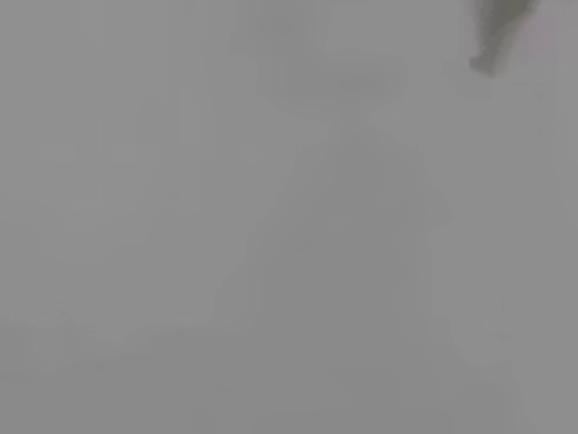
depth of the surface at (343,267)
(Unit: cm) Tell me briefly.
68.2 cm from the camera.
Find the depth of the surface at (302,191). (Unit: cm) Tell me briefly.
Its depth is about 68.7 cm.
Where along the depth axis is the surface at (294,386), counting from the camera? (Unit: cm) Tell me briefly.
Depth: 69.7 cm.
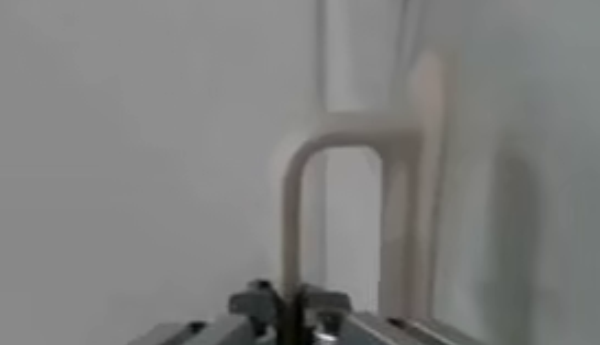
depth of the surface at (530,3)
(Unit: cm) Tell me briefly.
21.4 cm from the camera.
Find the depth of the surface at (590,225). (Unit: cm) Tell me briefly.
Its depth is about 19.1 cm.
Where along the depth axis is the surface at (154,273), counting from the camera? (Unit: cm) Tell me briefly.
Depth: 64.7 cm.
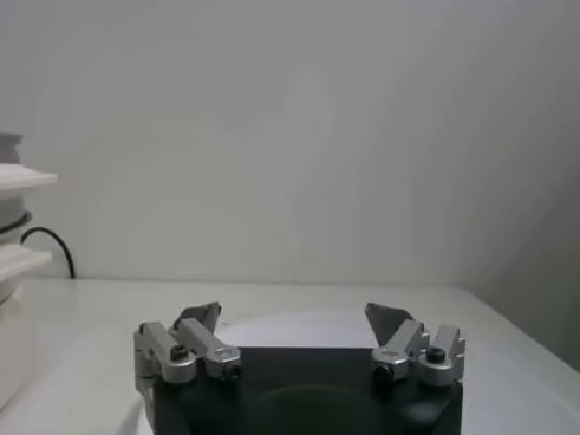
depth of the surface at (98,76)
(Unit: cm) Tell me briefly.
55.6 cm from the camera.
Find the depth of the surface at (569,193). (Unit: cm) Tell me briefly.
Its depth is about 62.4 cm.
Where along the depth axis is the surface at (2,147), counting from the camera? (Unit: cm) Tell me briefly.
Depth: 29.7 cm.
